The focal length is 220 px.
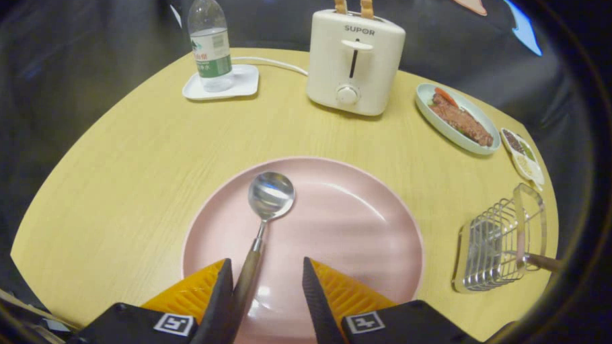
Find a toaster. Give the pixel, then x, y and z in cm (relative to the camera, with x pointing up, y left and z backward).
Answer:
[353, 63], at (16.7, -7.0, -26.1)

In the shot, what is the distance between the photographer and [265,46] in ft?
2.008

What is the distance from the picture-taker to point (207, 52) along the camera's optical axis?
0.963 feet

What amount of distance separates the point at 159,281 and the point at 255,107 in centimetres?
31.6

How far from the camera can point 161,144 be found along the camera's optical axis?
0.275 metres

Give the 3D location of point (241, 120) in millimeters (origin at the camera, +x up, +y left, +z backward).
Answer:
(91, 96, -317)

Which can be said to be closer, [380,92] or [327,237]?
[327,237]

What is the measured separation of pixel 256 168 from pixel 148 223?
5.69 inches

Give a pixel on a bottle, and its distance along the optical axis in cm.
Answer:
[208, 39], 27.3 cm

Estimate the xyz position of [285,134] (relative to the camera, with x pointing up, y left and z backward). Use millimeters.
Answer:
(61, 28, -303)

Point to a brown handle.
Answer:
[543, 261]

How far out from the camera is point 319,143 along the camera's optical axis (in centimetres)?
29.5

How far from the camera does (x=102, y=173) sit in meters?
0.229

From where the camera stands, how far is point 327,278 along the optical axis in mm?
120

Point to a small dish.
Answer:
[522, 157]

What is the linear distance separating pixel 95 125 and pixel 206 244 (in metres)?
0.433

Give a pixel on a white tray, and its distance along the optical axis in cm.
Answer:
(240, 87), 38.4 cm

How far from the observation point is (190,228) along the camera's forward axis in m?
0.166

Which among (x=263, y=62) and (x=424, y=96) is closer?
(x=424, y=96)

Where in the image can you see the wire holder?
[499,248]

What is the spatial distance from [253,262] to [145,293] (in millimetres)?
127

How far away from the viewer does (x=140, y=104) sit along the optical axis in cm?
34.9

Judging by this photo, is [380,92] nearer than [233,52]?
Yes
